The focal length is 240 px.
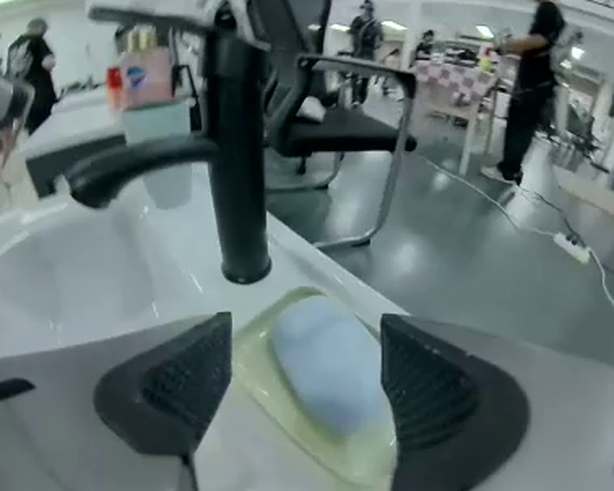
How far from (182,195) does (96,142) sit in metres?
0.686

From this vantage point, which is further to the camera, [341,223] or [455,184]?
[455,184]

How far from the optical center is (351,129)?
2.462ft

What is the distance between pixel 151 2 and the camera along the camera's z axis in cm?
177.4

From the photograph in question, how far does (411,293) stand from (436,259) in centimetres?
27.0

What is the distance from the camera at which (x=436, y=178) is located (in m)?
1.716

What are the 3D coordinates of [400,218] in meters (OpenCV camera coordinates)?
(0.519, -0.139, 1.309)

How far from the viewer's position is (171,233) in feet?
0.908

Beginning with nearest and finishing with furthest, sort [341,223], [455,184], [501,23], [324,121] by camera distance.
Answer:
[324,121] < [341,223] < [455,184] < [501,23]

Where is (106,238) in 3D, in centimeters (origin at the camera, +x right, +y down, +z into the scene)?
(-26.3, 0.0, 26.9)

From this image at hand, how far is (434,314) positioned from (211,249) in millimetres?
889

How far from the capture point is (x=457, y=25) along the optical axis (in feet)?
13.387

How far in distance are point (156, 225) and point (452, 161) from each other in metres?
2.446

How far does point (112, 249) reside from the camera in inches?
10.28

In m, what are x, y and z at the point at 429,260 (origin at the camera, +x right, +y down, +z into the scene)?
(0.567, 0.084, 1.084)

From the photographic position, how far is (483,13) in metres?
3.461

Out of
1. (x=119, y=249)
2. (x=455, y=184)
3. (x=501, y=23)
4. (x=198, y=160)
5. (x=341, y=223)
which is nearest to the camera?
(x=198, y=160)

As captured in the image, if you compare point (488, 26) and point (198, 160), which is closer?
point (198, 160)

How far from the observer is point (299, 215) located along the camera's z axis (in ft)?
4.169

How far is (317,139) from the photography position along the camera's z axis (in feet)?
2.227

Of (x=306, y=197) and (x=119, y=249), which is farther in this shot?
(x=306, y=197)

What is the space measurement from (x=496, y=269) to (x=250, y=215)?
51.57 inches

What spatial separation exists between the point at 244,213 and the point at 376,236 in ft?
3.545
